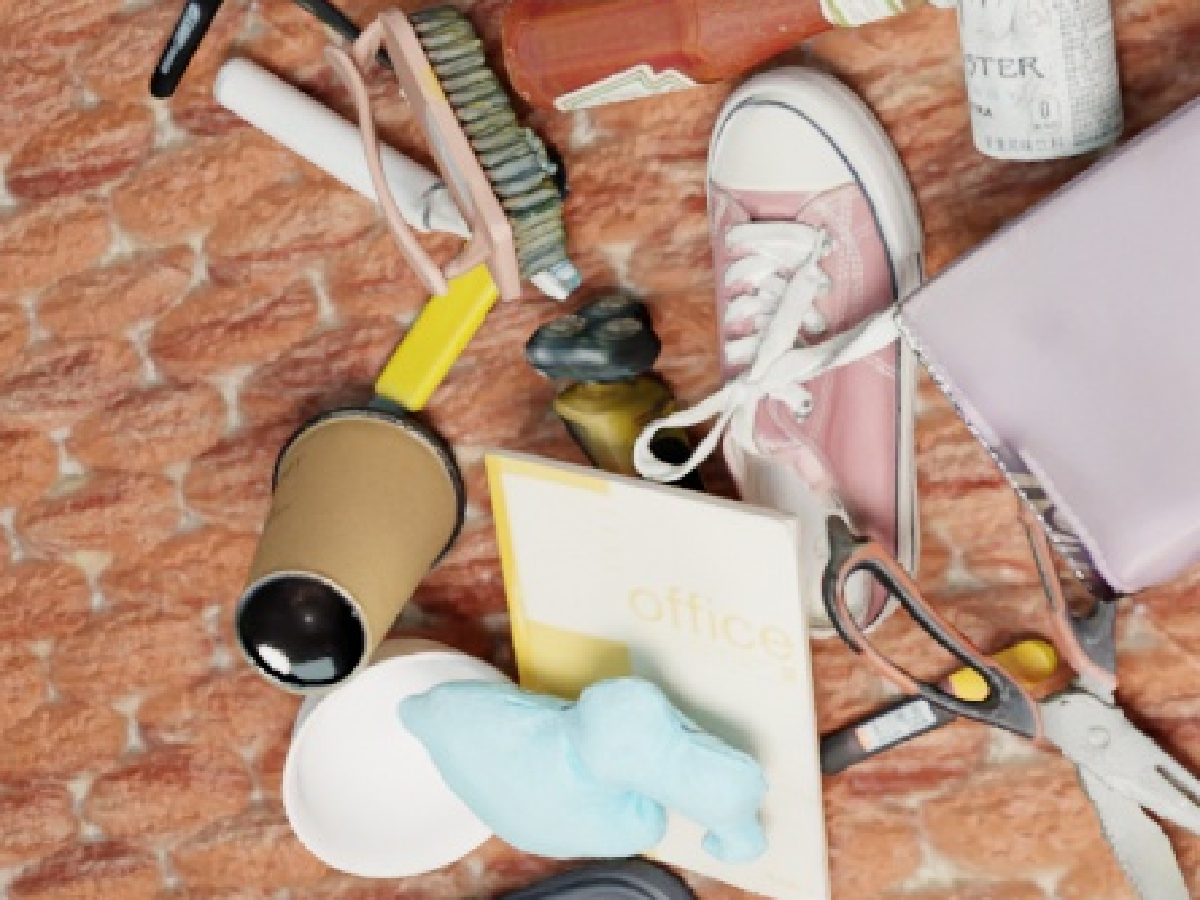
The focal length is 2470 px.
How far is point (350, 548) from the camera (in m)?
1.07
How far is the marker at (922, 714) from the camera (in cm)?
103.2
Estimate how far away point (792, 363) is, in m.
0.97
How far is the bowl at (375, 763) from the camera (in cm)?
113.6
